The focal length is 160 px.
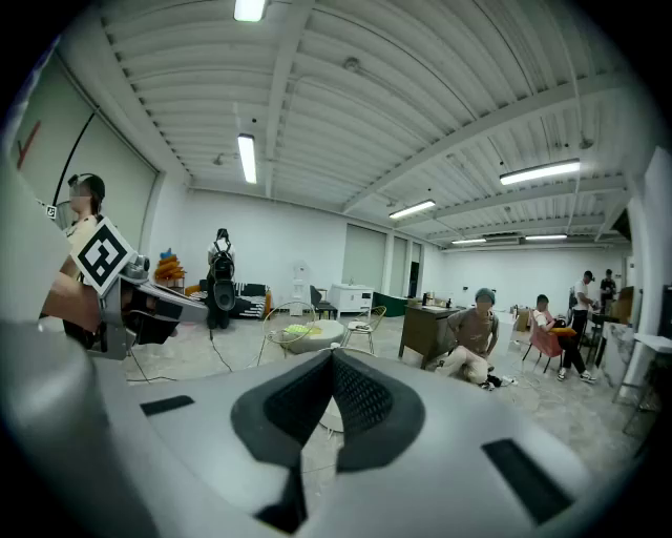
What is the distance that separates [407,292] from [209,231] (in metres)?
6.13

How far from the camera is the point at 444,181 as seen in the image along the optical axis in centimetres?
220.4

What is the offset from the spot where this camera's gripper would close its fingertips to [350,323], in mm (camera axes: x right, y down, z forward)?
(211, 569, 1884)

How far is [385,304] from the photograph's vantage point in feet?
13.89

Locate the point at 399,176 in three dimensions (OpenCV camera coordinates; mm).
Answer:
(988, -1499, 2088)

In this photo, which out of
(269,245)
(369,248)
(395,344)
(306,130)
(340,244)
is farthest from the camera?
(369,248)

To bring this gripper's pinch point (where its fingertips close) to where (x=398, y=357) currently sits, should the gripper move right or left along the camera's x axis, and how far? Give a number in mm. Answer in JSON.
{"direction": "right", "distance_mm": 905}

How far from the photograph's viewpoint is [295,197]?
3.48 meters

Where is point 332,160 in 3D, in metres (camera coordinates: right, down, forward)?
(-0.032, -1.825, 2.214)

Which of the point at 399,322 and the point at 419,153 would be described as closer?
the point at 419,153

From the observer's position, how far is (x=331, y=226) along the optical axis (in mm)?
4113

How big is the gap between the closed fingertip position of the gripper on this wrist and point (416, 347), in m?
2.17

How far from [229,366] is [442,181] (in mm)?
4036

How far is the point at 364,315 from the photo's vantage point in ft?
13.93

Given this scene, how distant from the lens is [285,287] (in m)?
3.69

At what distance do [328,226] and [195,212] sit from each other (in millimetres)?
3263

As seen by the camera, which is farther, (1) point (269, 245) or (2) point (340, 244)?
(2) point (340, 244)

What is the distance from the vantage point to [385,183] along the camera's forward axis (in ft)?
7.83

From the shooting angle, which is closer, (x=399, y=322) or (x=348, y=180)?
(x=348, y=180)

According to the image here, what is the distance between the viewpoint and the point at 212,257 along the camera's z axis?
191.9 centimetres

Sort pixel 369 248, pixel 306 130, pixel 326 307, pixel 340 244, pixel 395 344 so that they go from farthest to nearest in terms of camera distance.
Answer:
1. pixel 369 248
2. pixel 340 244
3. pixel 326 307
4. pixel 395 344
5. pixel 306 130

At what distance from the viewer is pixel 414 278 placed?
18.036 ft

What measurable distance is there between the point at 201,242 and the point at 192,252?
30.7cm

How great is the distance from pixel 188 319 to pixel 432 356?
7.511 feet

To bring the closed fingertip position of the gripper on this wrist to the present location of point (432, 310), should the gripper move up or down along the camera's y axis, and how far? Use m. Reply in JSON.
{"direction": "down", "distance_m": 0.391}

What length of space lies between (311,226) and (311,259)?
830 millimetres

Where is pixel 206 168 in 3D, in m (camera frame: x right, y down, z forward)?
(-2.535, -2.104, 2.292)
